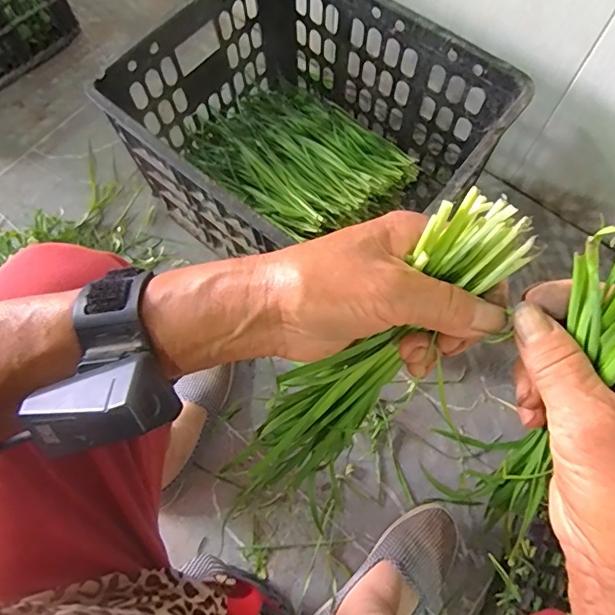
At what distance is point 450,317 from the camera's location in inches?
8.17

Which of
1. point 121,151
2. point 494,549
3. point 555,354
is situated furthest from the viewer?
point 121,151

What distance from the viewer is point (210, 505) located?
2.122 feet

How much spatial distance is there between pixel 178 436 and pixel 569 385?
50.9 cm

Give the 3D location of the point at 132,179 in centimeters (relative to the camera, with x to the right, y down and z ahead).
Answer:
(-30.4, -22.3, 82.7)

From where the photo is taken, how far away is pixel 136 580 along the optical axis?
37.0 centimetres

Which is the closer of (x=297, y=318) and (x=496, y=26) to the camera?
(x=297, y=318)

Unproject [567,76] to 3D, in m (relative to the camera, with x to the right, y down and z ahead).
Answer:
(0.337, -0.299, 0.605)

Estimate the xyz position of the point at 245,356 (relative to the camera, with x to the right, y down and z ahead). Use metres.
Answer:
(-0.031, 0.024, 0.240)

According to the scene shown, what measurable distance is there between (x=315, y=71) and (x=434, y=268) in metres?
0.70

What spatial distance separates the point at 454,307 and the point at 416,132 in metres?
0.66

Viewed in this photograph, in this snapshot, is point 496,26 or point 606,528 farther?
point 496,26

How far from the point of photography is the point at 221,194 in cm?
52.9

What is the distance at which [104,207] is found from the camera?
0.81 meters

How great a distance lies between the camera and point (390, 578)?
1.828 feet

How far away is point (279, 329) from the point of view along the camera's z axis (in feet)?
0.74

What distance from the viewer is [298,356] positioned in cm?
23.8

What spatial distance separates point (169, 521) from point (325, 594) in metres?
0.22

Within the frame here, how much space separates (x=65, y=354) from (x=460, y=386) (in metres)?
0.58

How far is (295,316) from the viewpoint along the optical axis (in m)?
0.21

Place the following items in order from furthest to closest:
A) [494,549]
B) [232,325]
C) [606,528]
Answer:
1. [494,549]
2. [232,325]
3. [606,528]

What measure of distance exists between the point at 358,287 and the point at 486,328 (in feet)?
0.21

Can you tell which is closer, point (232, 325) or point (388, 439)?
point (232, 325)
